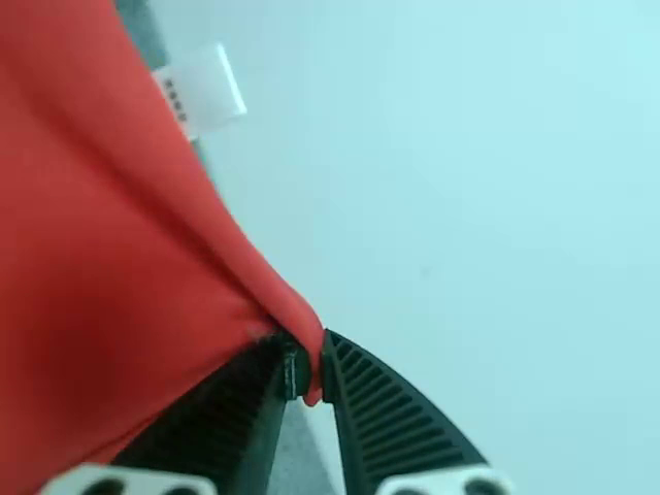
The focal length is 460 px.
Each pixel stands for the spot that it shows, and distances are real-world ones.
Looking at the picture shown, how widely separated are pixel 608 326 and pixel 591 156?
0.095m

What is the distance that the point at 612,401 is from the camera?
27.0 centimetres

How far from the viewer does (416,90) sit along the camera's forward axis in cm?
24.2

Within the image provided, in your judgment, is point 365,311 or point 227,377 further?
point 365,311

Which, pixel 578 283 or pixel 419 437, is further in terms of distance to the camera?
pixel 578 283

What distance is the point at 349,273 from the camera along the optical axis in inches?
10.34

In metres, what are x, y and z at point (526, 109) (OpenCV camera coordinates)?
(0.097, -0.072, 0.243)

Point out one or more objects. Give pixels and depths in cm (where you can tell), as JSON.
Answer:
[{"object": "pale wall", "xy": [495, 155], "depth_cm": 24.5}, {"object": "white label", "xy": [201, 92]}, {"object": "red shirt", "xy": [114, 268]}]

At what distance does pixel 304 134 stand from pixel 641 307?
0.684ft

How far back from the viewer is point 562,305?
258mm

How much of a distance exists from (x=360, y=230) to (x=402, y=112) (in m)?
0.066

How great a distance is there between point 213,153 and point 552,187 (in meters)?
0.182

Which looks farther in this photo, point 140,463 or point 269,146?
point 269,146

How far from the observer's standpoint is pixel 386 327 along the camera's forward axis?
0.270m

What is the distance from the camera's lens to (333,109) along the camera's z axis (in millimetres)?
240

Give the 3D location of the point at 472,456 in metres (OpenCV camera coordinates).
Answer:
(0.024, 0.037, 0.083)

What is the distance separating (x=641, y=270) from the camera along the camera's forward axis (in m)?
0.255

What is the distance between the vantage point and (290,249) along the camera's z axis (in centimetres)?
26.0
